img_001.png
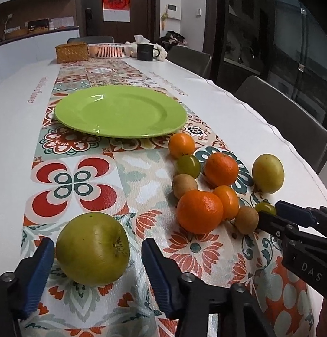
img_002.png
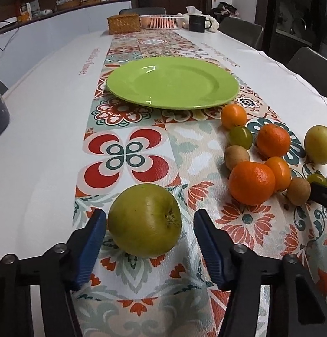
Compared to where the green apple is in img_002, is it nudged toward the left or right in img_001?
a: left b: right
a
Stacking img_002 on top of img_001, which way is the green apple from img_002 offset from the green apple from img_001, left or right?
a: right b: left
a
